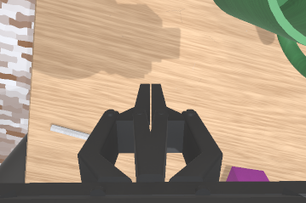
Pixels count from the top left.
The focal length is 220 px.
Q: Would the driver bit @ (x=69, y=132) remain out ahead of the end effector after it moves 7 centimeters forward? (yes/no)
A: No
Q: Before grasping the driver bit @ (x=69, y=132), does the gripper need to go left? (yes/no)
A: Yes
